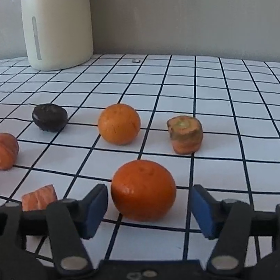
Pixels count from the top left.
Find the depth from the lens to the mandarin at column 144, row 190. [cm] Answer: 13.5 cm.
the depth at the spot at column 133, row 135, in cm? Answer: 23.6 cm.
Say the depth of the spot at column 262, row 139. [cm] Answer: 24.0 cm.
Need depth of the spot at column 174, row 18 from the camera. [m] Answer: 0.457 m.
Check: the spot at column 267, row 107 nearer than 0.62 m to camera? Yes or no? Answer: Yes.
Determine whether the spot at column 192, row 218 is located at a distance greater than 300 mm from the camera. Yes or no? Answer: No.
